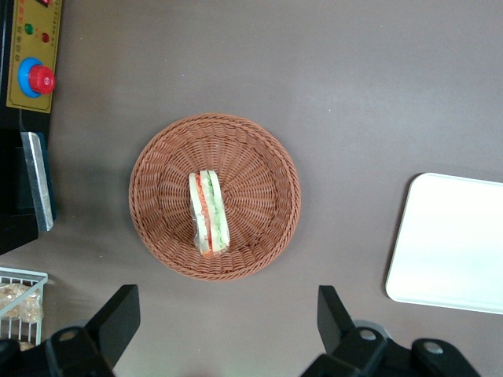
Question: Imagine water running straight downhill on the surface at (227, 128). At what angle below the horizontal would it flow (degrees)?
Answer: ~50 degrees.

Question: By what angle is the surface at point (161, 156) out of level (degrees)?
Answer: ~55 degrees.

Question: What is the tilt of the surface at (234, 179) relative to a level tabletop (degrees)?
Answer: ~3 degrees.

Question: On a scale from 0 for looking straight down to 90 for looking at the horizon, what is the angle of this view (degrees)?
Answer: ~10 degrees.

